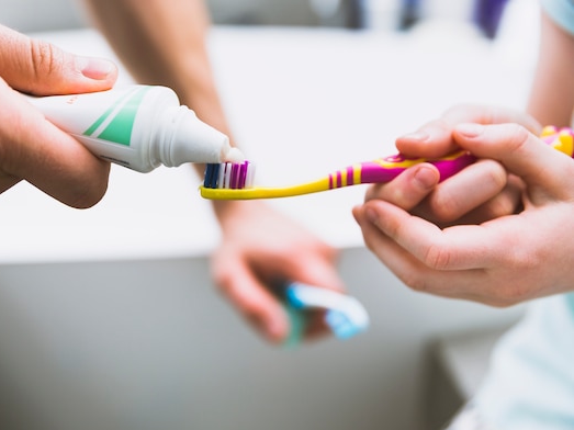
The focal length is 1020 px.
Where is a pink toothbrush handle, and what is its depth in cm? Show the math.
Pixel: (403, 165)
Opposite edges: (348, 174), (475, 159)
Size in pixels = sqrt((475 - 348)^2 + (174 - 159)^2) = 128 px
Actual size ≈ 6.0 cm
Distance = focal length * actual size / size in pixels = 1020 * 6.0 / 128 = 47.8 cm
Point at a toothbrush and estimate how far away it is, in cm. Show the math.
Pixel: (342, 178)
Opposite edges: (200, 187), (474, 160)
Size in pixels = sqrt((474 - 200)^2 + (187 - 160)^2) = 275 px
Actual size ≈ 12.4 cm
Distance = focal length * actual size / size in pixels = 1020 * 12.4 / 275 = 46.0 cm
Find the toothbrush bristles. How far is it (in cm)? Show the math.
Pixel: (229, 176)
Opposite edges: (204, 177), (254, 173)
Size in pixels = sqrt((254 - 204)^2 + (177 - 173)^2) = 50 px
Actual size ≈ 2.2 cm
Distance = focal length * actual size / size in pixels = 1020 * 2.2 / 50 = 44.9 cm
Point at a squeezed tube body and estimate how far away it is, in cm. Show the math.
Pixel: (138, 127)
Opposite edges: (31, 101), (239, 154)
Size in pixels = sqrt((239 - 31)^2 + (154 - 101)^2) = 215 px
Actual size ≈ 9.0 cm
Distance = focal length * actual size / size in pixels = 1020 * 9.0 / 215 = 42.7 cm
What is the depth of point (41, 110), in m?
0.436
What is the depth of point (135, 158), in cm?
42.7
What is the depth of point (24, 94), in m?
0.442
